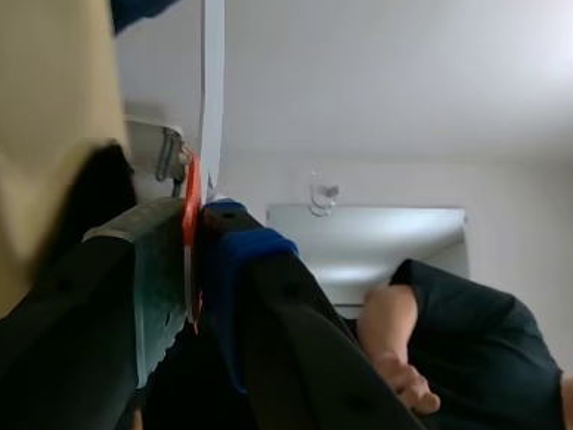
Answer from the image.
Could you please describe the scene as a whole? A black gripper with coloured parts on its fingers reaches up from the bottom of the view, with a thin upright strip at its tip. A person in a dark short-sleeved top is at the lower right, partly out of view. Behind them are pale surfaces and a bright rectangular panel, while a blurry yellowish surface fills the left edge.
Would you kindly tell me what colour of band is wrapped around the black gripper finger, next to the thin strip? A blue band
which is deeper point <176, 120> or the person at <505, 355>
Use a full sentence. As for point <176, 120> and the person at <505, 355>, the farther away is point <176, 120>.
Along the viewing direction, how far away is point <118, 368>? Use a full sentence. Looking through the camera, point <118, 368> is about 0.09 meters away.
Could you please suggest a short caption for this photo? Gripper camera view in a pale room
How far does point <257, 269> lie from the point of view of this shot? Use a full sentence. Seen from the camera, point <257, 269> lies at a depth of 0.10 meters.
